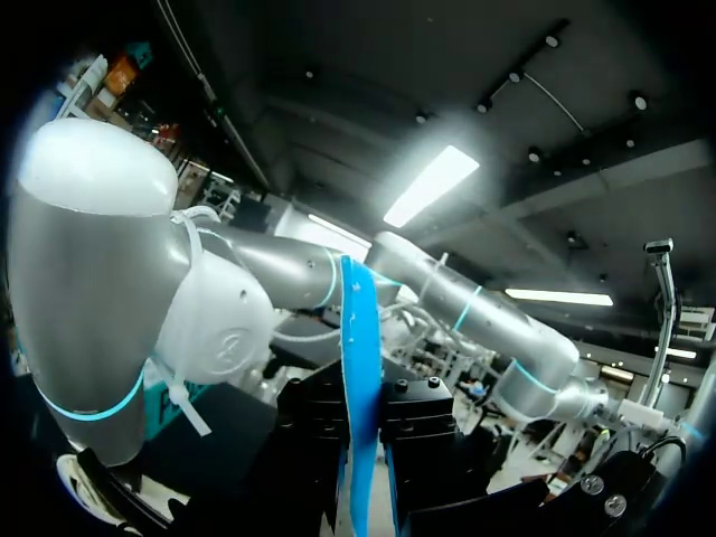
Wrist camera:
estimated depth of the spot at <188, 427>: 0.36 metres
the spot at <530, 212> depth (from camera): 2.05 metres
the spot at <213, 190> camera depth: 3.72 metres
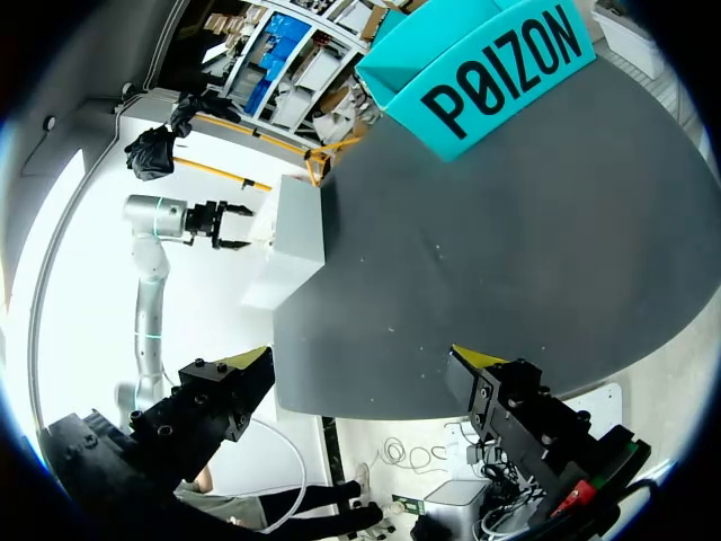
estimated depth of the white shoebox at pixel <299, 241>: 0.58 metres
the spot at <275, 407> depth (from camera): 1.04 metres
the spot at <254, 171> camera depth: 1.98 metres
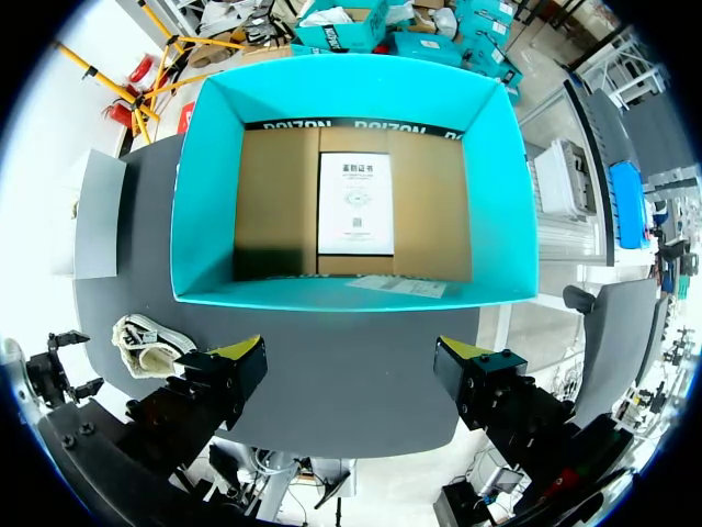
estimated depth of the shoebox at pixel <203, 187>: 0.24 metres
the paper sheet at pixel <354, 203> depth (from camera): 0.35 metres
the spot at <263, 410> camera depth: 0.35 metres
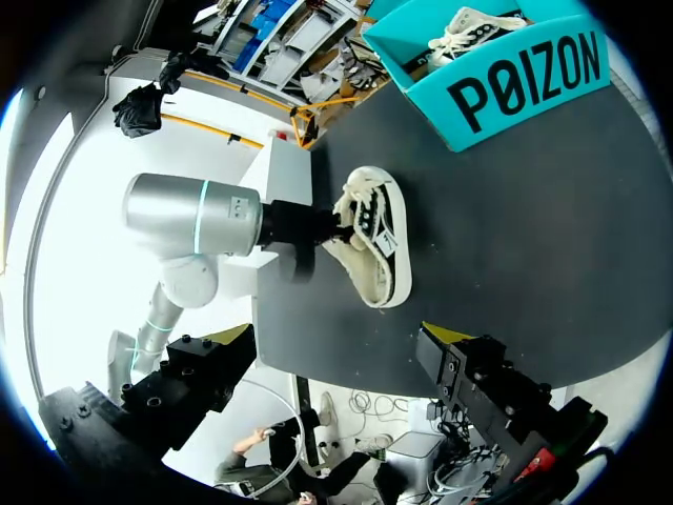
estimated depth of the spot at <460, 265>: 0.28 metres
the shoe at pixel <379, 248> depth (from camera): 0.32 metres
the spot at <424, 220> camera depth: 0.34 metres
